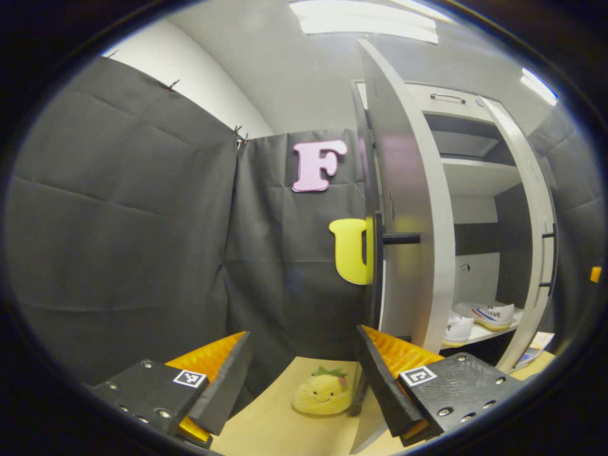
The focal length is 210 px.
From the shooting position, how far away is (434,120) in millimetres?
432

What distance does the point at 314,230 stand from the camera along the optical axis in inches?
44.20

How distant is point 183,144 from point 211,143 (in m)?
0.272

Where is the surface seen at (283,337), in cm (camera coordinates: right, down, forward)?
(-11.6, 70.8, 99.9)

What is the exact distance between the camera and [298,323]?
1.005m

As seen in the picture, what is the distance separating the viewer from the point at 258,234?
117.7 cm

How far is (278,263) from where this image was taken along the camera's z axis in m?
1.109

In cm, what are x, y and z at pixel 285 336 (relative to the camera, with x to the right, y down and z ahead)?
(-10.2, 70.2, 99.9)

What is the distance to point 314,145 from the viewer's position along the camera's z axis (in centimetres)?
128.1

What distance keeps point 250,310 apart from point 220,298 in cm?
18.9

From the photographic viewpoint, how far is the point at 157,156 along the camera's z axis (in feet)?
2.274

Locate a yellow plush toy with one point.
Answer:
(322, 392)

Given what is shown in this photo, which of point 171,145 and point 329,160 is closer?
point 171,145

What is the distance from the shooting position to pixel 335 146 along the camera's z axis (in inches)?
49.00

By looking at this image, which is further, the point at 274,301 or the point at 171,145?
the point at 274,301

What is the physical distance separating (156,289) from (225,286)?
49.3 cm

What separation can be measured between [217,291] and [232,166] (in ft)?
3.164

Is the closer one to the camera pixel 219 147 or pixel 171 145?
pixel 171 145

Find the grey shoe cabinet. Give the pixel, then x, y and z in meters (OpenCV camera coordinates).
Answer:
(472,180), at (0.535, -0.173, 0.463)
